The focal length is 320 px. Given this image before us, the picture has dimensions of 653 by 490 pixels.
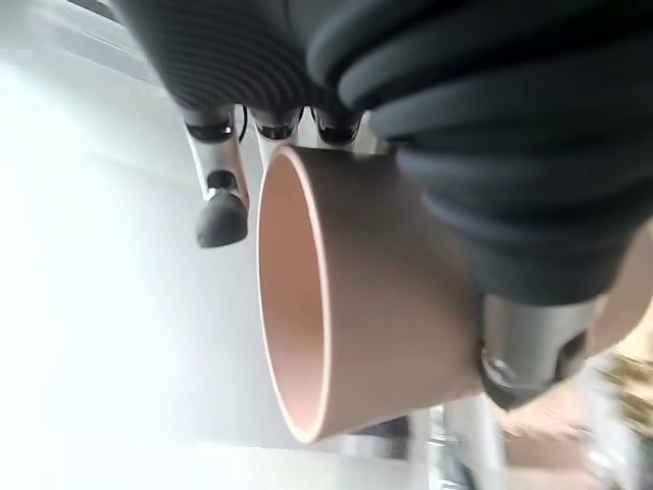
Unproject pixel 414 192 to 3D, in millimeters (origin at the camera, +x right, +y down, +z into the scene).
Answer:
(24, -20, 92)

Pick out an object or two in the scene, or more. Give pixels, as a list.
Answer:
- cup [347, 296]

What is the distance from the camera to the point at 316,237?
3.22 inches

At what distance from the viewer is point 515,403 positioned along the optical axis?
9.1 centimetres

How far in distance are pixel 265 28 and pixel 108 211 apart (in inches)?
45.48

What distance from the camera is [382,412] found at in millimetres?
92

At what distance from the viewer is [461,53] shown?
50 millimetres

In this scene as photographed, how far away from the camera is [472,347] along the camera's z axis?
89 millimetres

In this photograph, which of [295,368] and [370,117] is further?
[295,368]

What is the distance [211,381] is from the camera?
3.227 feet

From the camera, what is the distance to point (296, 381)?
152 mm

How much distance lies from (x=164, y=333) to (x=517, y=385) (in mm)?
1062

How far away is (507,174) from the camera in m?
0.049

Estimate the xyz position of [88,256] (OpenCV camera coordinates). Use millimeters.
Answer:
(-717, -13, 934)

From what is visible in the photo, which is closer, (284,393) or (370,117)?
(370,117)

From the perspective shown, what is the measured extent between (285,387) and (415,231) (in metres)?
0.103

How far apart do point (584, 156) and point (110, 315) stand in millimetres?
1117

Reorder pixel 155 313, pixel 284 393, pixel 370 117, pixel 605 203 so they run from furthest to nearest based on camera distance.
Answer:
pixel 155 313, pixel 284 393, pixel 370 117, pixel 605 203
